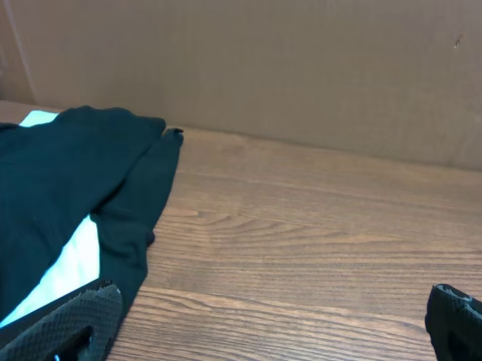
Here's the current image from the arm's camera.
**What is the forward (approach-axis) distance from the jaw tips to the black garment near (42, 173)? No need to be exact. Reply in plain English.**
The gripper's remaining advance to be level with the black garment near (42, 173) is 25 cm.

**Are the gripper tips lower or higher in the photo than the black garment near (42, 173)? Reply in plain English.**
In the photo, the gripper tips appear lower than the black garment near (42, 173).

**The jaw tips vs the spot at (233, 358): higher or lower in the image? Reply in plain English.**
The jaw tips are higher in the image.

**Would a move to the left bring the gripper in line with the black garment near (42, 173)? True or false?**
True

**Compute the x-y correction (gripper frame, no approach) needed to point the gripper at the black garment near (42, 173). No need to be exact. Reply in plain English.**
In the end effector's frame, pointing the fingers straight at the black garment near (42, 173) calls for a shift of 26 cm left and 8 cm down.

